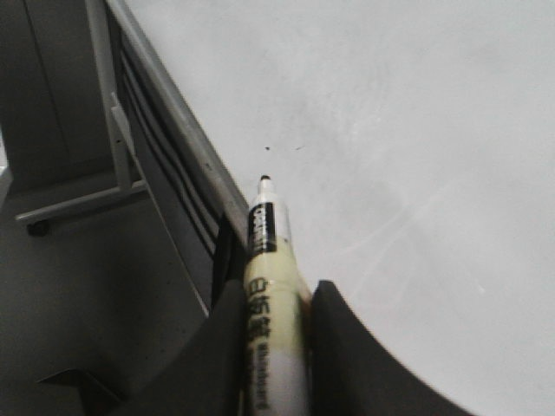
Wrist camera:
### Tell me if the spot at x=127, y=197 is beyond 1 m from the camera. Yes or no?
yes

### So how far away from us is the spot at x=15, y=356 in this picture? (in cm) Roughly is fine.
roughly 102 cm

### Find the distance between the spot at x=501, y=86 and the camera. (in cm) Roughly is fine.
roughly 25 cm

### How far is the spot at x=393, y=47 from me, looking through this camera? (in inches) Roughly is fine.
roughly 12 in

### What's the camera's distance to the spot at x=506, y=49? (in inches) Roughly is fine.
roughly 10 in

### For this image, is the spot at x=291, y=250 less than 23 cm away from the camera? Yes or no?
yes

